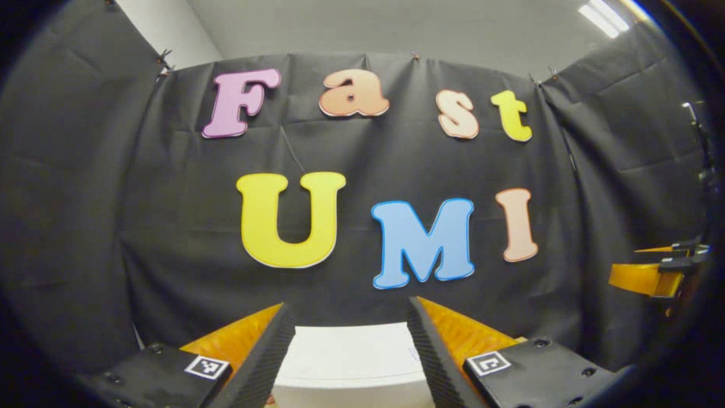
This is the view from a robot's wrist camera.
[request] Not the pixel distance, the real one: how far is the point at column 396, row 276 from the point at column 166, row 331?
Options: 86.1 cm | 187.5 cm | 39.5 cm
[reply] 86.1 cm
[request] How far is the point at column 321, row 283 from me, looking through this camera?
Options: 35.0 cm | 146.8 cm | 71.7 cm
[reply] 71.7 cm
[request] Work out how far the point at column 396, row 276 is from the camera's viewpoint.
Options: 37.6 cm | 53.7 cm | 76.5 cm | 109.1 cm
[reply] 76.5 cm
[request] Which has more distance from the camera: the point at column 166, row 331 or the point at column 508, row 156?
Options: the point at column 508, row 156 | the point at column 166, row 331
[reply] the point at column 508, row 156
